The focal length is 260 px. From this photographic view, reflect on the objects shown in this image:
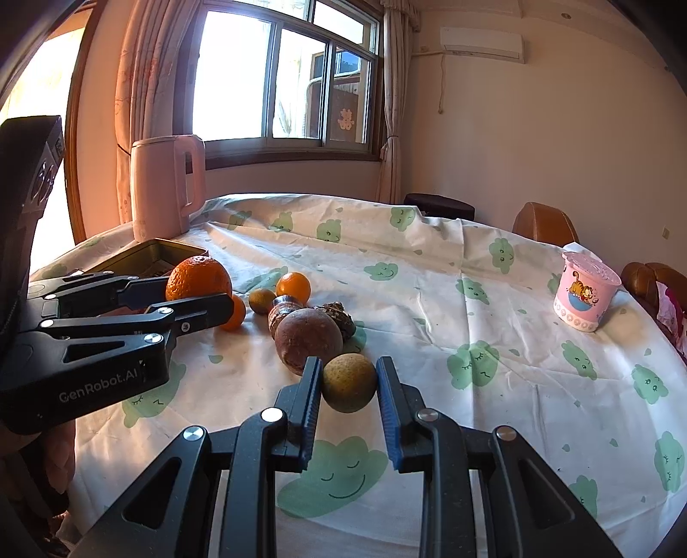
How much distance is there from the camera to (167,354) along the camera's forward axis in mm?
82

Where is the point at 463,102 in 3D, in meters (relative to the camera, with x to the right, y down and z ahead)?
(1.072, -1.760, 1.748)

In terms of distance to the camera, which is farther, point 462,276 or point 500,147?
point 500,147

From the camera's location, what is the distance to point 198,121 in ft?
3.181

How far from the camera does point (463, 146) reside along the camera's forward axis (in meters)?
1.957

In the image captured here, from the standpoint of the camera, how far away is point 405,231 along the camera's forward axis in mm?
404

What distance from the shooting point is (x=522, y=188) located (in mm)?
1788

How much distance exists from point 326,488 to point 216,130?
5.089ft

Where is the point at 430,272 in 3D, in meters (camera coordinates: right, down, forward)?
(0.119, -0.032, 0.360)

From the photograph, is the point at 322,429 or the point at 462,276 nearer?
the point at 322,429

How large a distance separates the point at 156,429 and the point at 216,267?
118mm

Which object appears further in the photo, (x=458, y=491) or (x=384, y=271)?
(x=384, y=271)

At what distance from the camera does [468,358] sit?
0.207m

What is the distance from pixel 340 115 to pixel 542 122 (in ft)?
5.789

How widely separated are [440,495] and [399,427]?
2.9cm

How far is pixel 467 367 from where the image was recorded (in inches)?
7.80

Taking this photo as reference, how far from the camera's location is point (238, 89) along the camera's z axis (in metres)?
1.054
